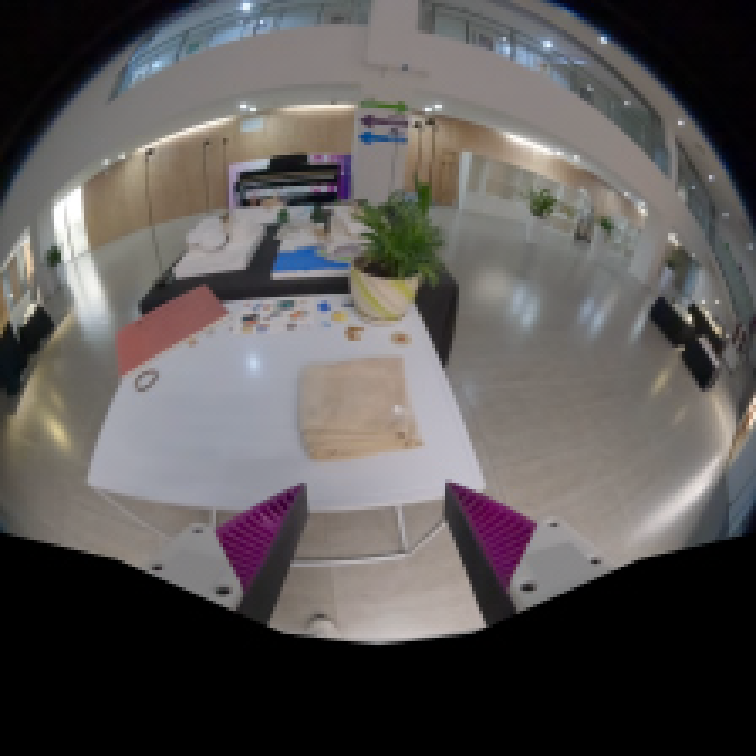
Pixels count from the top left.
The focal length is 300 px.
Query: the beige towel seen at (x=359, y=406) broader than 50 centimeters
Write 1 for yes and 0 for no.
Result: 0
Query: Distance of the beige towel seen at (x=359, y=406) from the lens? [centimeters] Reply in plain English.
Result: Measured from the camera, the beige towel seen at (x=359, y=406) is 53.1 centimeters away.
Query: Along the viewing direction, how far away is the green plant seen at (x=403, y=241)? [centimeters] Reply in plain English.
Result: The green plant seen at (x=403, y=241) lies at roughly 61.0 centimeters from the camera.
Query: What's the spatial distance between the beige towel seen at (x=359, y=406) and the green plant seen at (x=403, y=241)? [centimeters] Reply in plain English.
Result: Between the beige towel seen at (x=359, y=406) and the green plant seen at (x=403, y=241), the distance is 37.5 centimeters.
